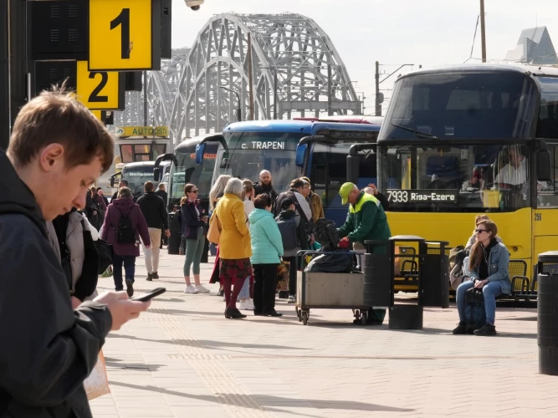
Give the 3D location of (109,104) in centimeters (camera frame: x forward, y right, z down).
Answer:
(1301, -176, -108)

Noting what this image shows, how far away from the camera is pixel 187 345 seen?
40.6 ft

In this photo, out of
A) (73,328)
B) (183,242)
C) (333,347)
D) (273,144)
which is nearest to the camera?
(73,328)

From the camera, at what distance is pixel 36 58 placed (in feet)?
26.8

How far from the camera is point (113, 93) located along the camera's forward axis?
1308 cm

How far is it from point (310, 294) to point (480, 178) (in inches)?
208

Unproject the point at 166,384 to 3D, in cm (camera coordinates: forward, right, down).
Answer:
(949, -86, 133)

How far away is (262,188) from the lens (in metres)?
18.1

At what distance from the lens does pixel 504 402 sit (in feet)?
28.8

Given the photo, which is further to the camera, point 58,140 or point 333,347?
point 333,347

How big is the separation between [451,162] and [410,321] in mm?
5235

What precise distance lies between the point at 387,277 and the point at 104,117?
3.93m

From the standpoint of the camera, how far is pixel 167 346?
12.3 m

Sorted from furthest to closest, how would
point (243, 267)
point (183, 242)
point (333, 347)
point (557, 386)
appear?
point (183, 242) > point (243, 267) > point (333, 347) > point (557, 386)

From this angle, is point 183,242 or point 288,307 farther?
point 183,242

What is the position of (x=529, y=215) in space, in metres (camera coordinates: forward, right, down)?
(18.88, 3.77, 0.09)

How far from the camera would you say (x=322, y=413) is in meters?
8.11

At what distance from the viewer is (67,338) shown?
2631 millimetres

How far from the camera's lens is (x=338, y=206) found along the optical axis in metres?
29.0

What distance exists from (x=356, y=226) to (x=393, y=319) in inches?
82.1

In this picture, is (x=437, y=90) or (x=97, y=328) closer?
(x=97, y=328)

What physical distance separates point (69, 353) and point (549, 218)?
17127mm

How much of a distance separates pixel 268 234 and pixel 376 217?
1.67 m
